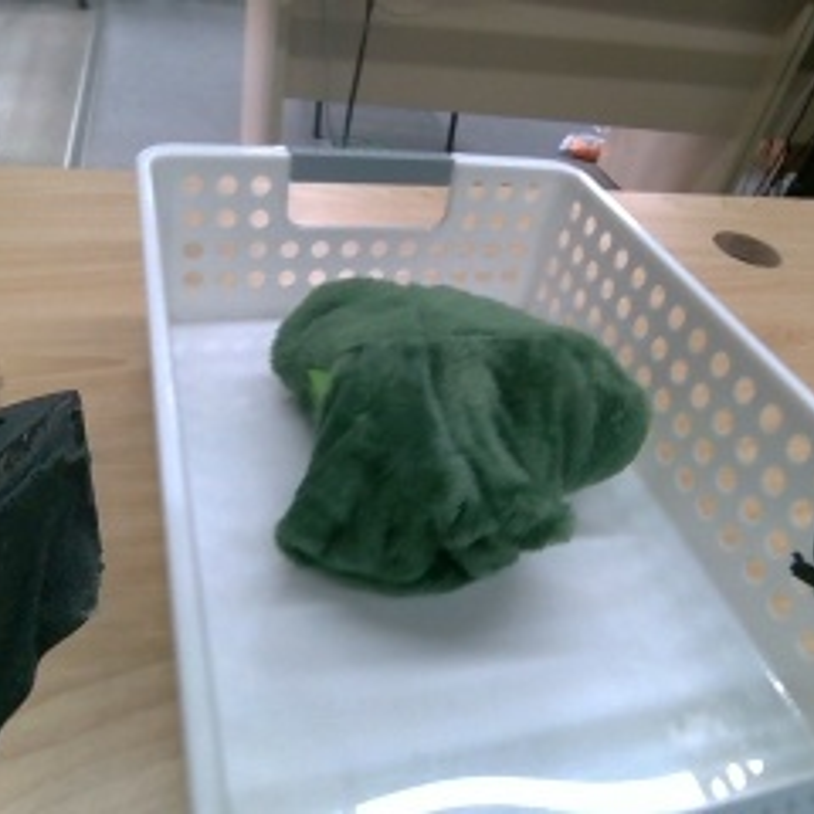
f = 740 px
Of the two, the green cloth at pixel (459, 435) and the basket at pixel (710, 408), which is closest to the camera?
green cloth
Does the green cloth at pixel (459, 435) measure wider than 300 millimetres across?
no
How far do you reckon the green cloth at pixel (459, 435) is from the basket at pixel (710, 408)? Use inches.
4.6
